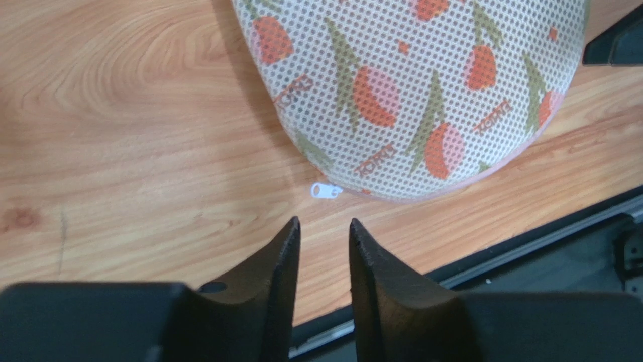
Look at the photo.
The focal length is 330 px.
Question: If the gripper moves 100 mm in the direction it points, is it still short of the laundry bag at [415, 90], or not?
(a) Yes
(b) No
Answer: b

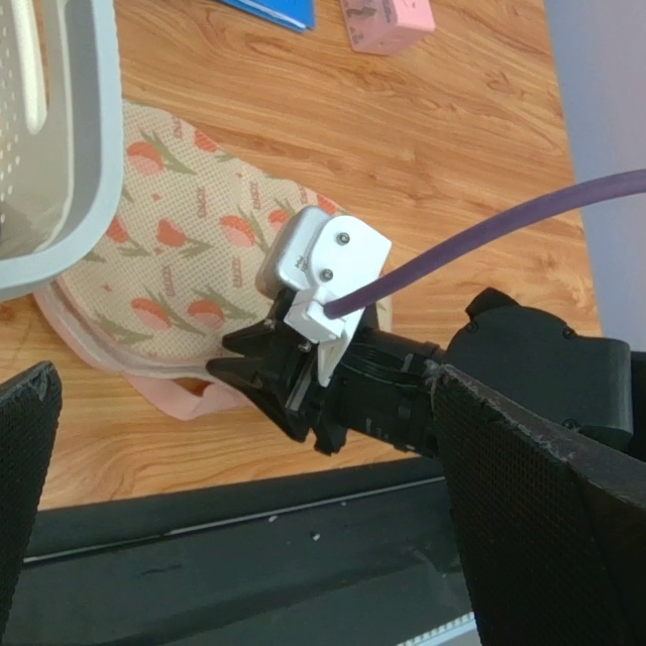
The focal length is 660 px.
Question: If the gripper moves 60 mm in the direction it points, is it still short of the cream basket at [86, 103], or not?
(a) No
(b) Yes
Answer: b

